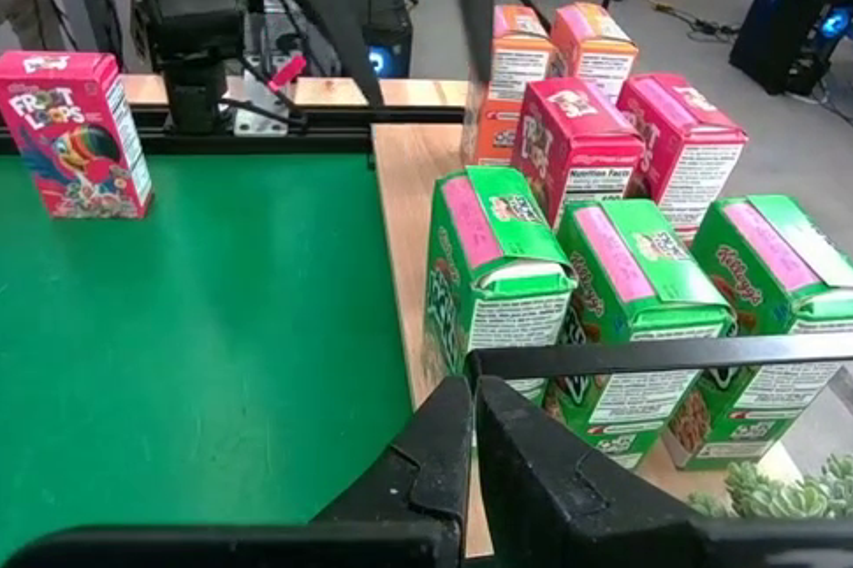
Q1. What's your best estimate of how long the red cereal box at 55,87 is?
A1. 12.3 cm.

Q2. How far do you reckon the orange box at 595,57 is from the pink-red box at 697,139?
A2. 12.4 cm.

Q3. Check whether the width of the red cereal box at 55,87 is under 17 cm. Yes or no?
A3. Yes.

Q4. Work out which of the pink-red box at 697,139 and the orange box at 595,57 is closer to the camera.
A4. The pink-red box.

Q5. From where this photo was taken, how far away is the red cereal box at 55,87?
A5. 39.0 cm.

